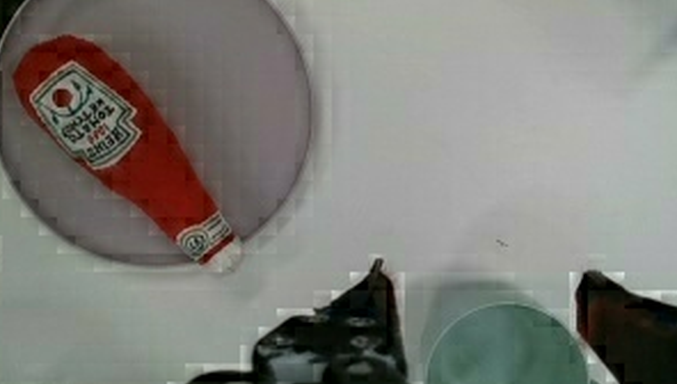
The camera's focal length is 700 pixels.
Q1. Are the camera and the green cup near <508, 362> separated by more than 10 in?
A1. yes

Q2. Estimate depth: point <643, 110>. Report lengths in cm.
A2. 59.9 cm

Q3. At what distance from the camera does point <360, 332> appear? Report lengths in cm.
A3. 12.6 cm

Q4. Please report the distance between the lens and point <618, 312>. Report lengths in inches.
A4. 6.0 in

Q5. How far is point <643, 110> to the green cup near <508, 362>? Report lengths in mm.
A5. 243 mm

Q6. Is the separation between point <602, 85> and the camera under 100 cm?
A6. yes

